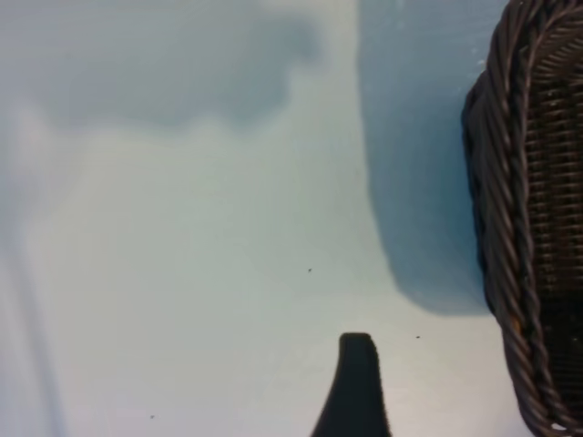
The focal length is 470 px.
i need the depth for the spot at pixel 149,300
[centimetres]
24.2 cm
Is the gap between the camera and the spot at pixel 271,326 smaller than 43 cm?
Yes
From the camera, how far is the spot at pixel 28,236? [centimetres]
23.3 cm
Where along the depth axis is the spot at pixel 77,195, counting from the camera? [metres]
0.234 m
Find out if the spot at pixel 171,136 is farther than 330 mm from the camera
No
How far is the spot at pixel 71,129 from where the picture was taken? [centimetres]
23.0 cm
